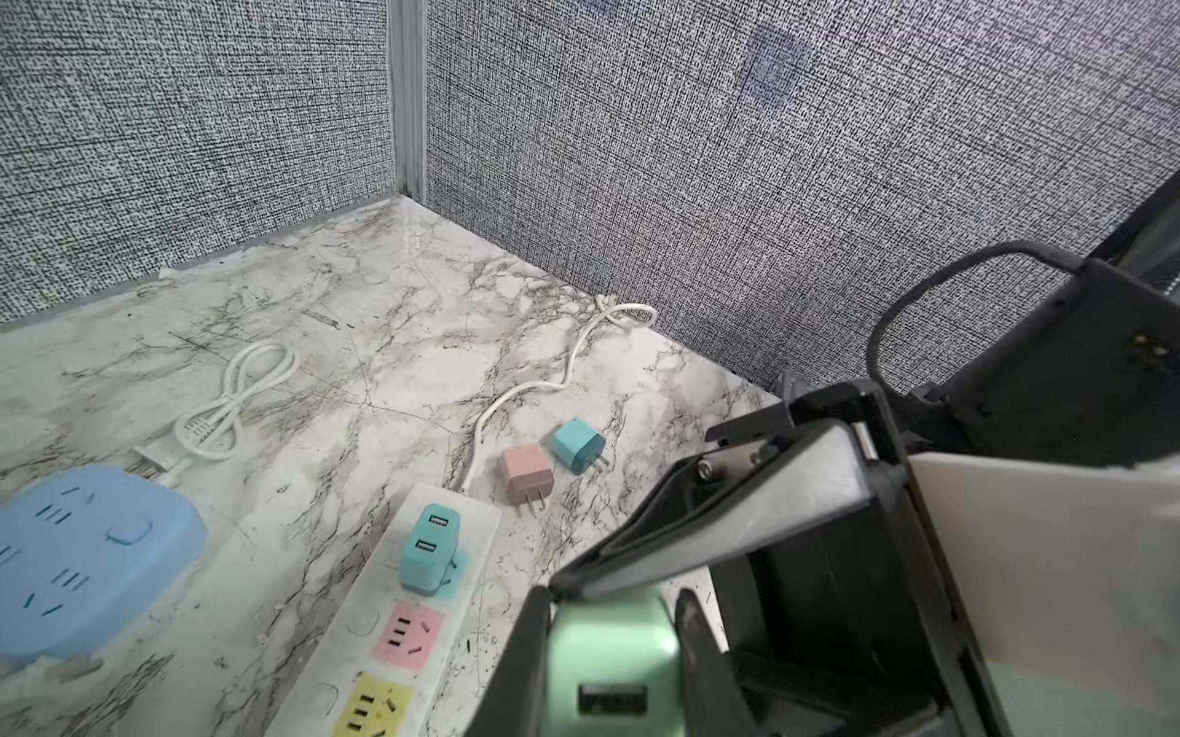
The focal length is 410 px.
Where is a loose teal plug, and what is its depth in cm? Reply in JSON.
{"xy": [579, 446], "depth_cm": 42.0}
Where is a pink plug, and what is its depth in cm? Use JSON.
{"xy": [528, 476], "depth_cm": 37.9}
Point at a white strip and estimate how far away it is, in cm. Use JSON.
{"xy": [477, 527], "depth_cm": 32.9}
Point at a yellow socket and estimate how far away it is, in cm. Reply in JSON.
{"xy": [374, 702], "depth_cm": 24.1}
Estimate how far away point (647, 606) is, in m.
0.082
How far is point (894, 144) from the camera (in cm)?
48.3
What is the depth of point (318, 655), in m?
0.246
